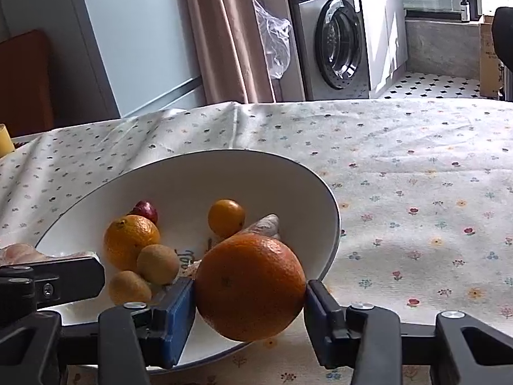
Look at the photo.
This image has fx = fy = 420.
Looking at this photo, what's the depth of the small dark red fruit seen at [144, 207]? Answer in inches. 11.9 in
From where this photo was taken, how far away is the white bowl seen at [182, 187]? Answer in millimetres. 325 mm
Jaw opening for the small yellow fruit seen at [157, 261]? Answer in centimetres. 2.7 cm
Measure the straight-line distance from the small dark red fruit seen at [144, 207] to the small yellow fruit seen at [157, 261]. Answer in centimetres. 6.6 cm
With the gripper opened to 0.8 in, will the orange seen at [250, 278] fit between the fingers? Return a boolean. False
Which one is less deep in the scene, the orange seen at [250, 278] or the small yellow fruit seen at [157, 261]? The orange
